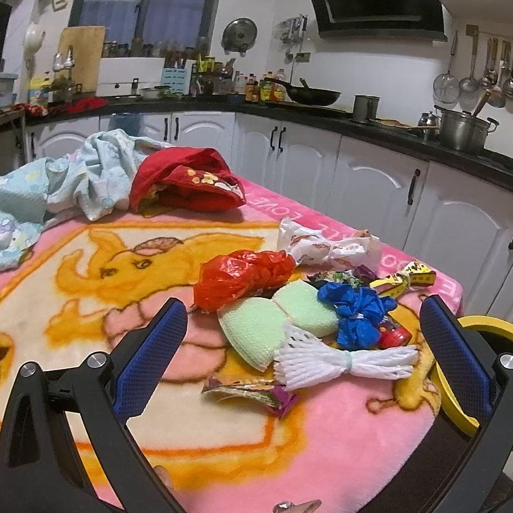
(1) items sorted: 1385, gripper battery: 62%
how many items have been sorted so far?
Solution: 1385 items
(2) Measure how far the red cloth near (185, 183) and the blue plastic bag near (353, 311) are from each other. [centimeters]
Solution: 36.0 cm
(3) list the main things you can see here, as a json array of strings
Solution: ["light blue patterned cloth", "red cloth", "red plastic bag", "blue plastic bag", "light green cloth", "bundle of white cord", "crumpled wrappers", "frying pan", "metal pot", "hanging utensils", "white cabinets"]
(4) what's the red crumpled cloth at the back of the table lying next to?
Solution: it's next to a light blue patterned cloth.
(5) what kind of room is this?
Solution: a kitchen
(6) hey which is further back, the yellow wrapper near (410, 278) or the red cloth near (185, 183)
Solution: The red cloth
